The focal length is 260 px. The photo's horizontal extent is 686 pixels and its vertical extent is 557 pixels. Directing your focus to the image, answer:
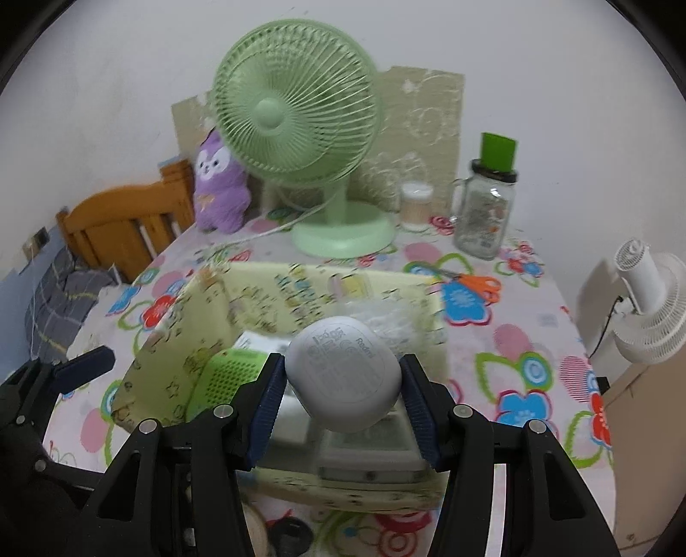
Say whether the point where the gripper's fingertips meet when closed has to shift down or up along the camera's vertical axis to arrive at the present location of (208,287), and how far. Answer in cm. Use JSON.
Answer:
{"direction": "up", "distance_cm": 4.2}

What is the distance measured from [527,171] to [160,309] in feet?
2.19

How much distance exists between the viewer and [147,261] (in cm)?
69.7

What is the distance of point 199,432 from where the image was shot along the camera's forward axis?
2.42 inches

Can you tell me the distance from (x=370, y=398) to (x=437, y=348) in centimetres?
6.3

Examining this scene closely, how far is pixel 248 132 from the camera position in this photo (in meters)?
0.25

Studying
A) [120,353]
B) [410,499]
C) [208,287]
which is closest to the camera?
[410,499]

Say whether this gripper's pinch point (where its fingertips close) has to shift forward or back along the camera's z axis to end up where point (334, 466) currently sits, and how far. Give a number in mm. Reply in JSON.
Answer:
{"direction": "back", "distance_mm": 35}

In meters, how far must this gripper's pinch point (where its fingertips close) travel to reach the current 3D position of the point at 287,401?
0.09

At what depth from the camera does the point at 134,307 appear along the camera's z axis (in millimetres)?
322

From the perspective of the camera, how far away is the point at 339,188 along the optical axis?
372 mm

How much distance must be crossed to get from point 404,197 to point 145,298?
45.2 centimetres

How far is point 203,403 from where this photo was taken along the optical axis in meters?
0.17

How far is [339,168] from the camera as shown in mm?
277

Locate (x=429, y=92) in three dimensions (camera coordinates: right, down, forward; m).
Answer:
(0.148, -0.338, 0.329)

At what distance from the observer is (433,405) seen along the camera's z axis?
7.9cm

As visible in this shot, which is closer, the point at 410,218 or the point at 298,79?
the point at 298,79

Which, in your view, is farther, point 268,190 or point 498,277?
point 268,190

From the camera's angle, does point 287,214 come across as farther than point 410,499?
Yes

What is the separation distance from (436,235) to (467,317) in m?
0.18

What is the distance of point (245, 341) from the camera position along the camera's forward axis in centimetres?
22.8

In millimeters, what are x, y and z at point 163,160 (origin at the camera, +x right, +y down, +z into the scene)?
(-438, -330, 484)

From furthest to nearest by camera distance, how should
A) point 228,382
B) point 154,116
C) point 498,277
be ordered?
point 154,116 → point 498,277 → point 228,382

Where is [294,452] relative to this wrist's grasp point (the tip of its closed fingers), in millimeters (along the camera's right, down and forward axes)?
(-35, 81, 40)

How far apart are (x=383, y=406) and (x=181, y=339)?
0.16 metres

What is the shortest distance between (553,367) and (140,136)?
36.04 inches

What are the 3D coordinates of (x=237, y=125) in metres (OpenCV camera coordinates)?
(-0.121, -0.197, 0.246)
